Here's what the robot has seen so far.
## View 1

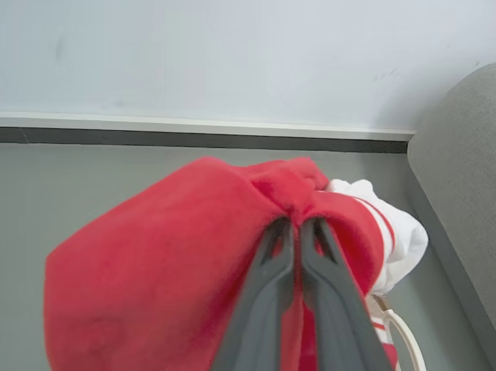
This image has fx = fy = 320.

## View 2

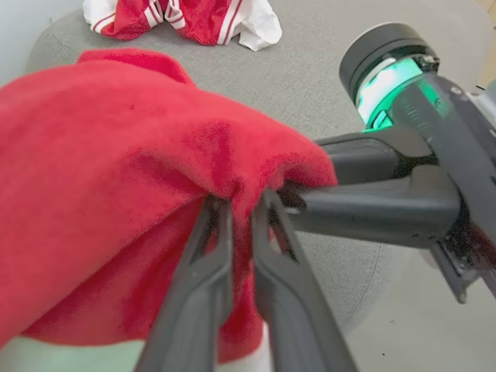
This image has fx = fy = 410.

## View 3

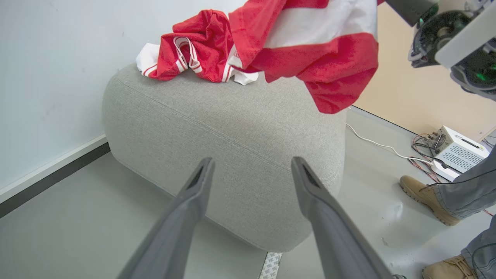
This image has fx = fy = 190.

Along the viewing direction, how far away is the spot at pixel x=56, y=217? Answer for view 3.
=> About 46 centimeters
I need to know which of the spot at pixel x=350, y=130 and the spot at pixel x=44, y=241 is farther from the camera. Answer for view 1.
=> The spot at pixel x=350, y=130
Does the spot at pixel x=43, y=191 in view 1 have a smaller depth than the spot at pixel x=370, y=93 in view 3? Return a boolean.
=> True
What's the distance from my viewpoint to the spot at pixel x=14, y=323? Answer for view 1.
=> About 46 centimeters
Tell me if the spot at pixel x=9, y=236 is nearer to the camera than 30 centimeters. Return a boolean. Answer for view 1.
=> False
